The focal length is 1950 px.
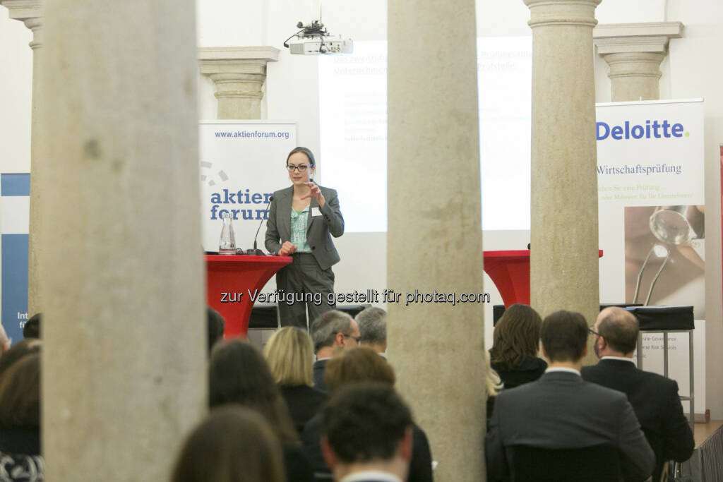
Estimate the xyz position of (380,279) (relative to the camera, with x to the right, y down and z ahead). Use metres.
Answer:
(0.18, 0.38, 19.27)

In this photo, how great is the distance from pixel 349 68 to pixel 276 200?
6346 millimetres

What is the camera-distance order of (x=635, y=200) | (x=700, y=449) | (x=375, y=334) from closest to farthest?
(x=375, y=334) → (x=700, y=449) → (x=635, y=200)

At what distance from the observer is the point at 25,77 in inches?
770

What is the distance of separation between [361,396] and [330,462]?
14cm

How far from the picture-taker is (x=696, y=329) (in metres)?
16.0

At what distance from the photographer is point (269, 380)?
472 cm

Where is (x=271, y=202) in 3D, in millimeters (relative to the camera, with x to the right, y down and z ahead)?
(-579, -250, 12556)

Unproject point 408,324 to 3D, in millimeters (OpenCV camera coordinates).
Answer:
(171, 303, 7101)

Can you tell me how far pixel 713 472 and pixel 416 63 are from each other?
596 centimetres

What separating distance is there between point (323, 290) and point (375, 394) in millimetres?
8513

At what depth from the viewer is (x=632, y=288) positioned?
16399 mm

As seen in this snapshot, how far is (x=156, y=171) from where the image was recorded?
3377 millimetres

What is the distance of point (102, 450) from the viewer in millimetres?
3256

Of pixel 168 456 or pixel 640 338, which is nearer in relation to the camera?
pixel 168 456

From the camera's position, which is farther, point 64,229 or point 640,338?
point 640,338

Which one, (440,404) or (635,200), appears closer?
(440,404)

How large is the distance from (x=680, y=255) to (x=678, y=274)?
155 millimetres

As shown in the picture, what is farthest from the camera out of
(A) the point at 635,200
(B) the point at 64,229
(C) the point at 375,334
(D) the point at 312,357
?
(A) the point at 635,200

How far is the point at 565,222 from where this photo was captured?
1108 cm

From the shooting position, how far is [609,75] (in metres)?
18.8

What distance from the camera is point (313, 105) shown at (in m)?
19.4

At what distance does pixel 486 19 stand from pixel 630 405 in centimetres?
1230
